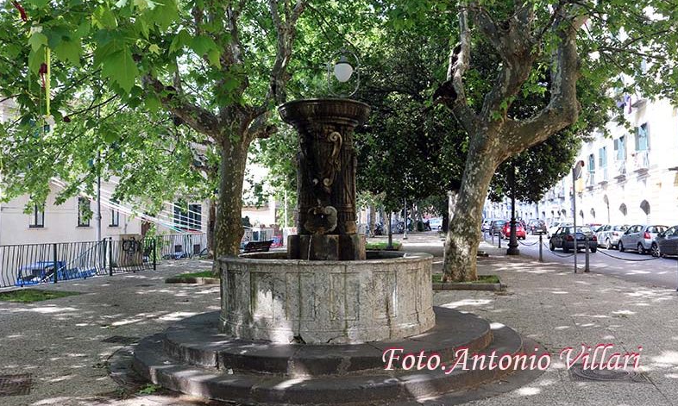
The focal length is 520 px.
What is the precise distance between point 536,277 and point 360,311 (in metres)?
10.4

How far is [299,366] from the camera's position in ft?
17.0

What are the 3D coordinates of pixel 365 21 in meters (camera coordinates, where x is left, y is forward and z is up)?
(-0.85, 16.76, 5.86)

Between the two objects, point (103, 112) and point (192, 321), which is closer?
point (192, 321)

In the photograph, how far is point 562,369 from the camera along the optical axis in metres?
5.73

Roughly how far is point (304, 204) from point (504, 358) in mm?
3264

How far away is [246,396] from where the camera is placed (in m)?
4.86

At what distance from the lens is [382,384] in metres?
4.83

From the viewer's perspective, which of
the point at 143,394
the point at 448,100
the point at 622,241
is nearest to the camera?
the point at 143,394

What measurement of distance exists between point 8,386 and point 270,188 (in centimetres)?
2574

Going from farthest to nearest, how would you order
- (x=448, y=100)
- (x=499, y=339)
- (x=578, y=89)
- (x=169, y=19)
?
(x=578, y=89) > (x=448, y=100) > (x=499, y=339) > (x=169, y=19)

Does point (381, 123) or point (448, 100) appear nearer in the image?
point (448, 100)

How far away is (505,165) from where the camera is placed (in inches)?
843

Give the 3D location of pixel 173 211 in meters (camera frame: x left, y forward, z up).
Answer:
(10.69, 33.71, -0.56)

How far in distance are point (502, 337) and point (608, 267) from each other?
46.7ft

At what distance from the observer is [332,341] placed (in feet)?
19.0

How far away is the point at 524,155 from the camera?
69.3 feet

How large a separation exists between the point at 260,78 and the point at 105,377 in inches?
435

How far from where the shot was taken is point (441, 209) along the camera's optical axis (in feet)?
179

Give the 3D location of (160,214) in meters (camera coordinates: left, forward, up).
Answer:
(9.64, 28.05, -0.60)

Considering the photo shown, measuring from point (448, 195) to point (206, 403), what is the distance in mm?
20747

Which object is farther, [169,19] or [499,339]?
[499,339]

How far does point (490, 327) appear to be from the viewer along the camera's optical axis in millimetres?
6908
